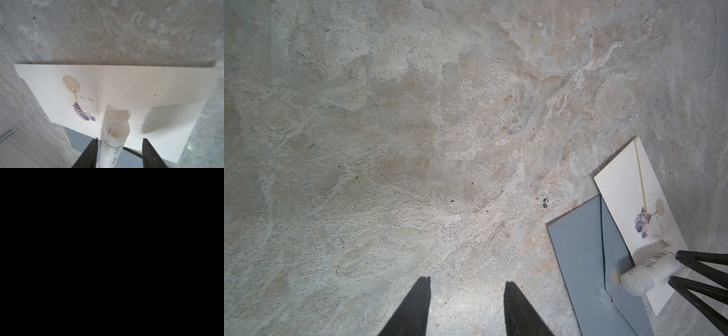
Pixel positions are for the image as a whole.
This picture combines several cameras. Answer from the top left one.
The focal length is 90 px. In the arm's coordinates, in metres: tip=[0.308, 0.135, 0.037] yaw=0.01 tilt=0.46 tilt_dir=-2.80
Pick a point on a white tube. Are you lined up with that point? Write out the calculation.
White tube: pixel (113, 151)
Where the gripper would land: (116, 144)
Offset right in the picture ≈ -0.003 m
Offset up in the picture ≈ -0.009 m
Picture right, in the arm's axes = (cos(yaw), sin(yaw)) = (cos(0.01), sin(0.01)) = (1.000, 0.010)
Picture up, in the arm's axes = (-sin(yaw), cos(yaw)) = (-0.010, 1.000)
Move = offset right * picture right + offset up * picture up = -0.003 * (1.000, 0.010) + (-0.009) * (-0.010, 1.000) = (-0.003, -0.009) m
Target = tip + move = (0.308, 0.135) + (-0.003, -0.009) = (0.305, 0.126) m
Distance to move = sqrt((-0.003)^2 + (-0.009)^2) = 0.009 m
Lined up (within 0.02 m)? 0.009 < 0.02, so yes
